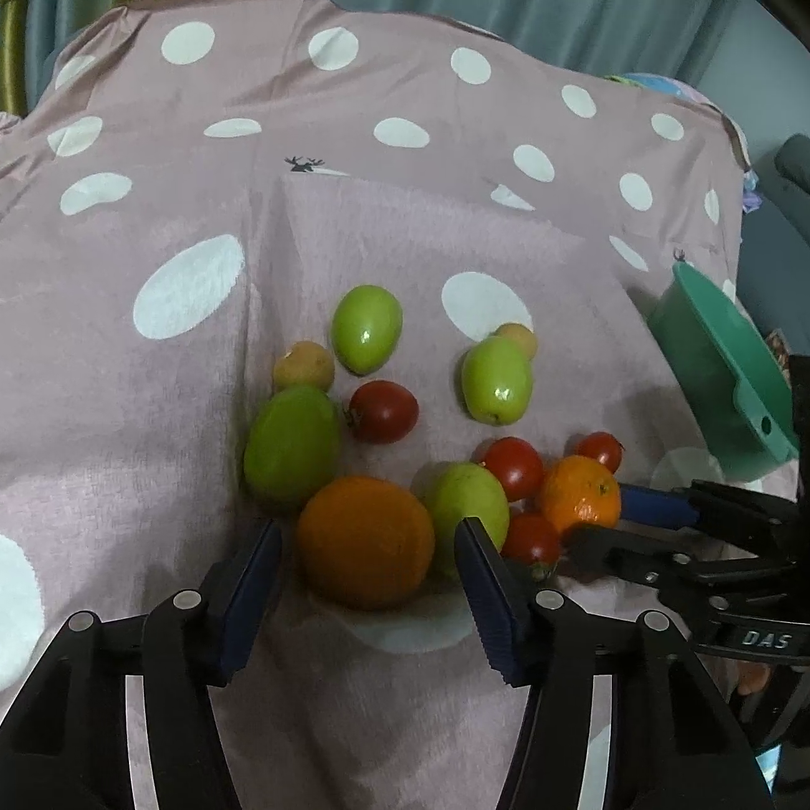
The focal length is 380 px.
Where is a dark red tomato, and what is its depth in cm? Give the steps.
Position in the image: (381, 414)
Edge pixels: (348, 405), (417, 419)
Apparent size = √((417 − 348)² + (419 − 405)²) = 70 px
True size ≈ 3.0 cm
Distance = focal length × true size ÷ apparent size = 380 × 3.0 ÷ 70 = 16.3 cm
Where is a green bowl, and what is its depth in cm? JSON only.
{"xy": [682, 324], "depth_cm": 19.9}
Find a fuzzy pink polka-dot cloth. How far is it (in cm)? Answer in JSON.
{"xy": [218, 167], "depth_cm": 26.8}
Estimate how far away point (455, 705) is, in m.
0.098
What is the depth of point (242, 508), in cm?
12.2
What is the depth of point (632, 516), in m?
0.160
